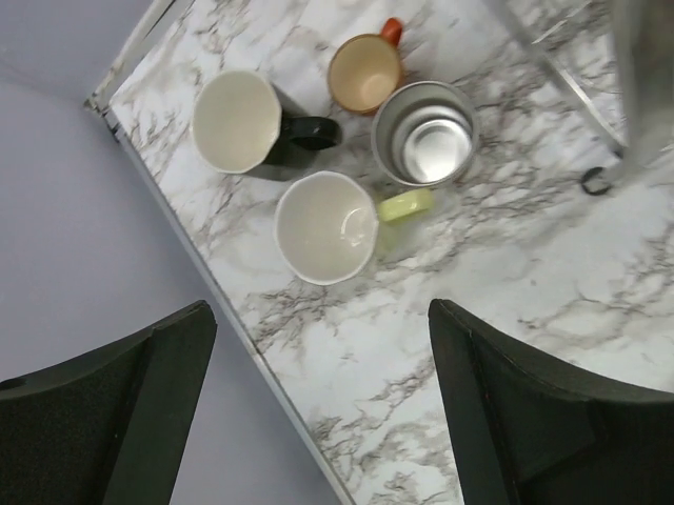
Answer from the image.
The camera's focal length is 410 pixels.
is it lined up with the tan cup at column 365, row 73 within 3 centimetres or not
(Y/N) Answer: N
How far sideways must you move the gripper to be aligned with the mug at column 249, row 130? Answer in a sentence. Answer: That's 6.3 centimetres to the left.
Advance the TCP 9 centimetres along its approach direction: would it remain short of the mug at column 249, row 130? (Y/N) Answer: Y
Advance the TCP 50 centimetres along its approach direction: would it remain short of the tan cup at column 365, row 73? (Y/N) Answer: N
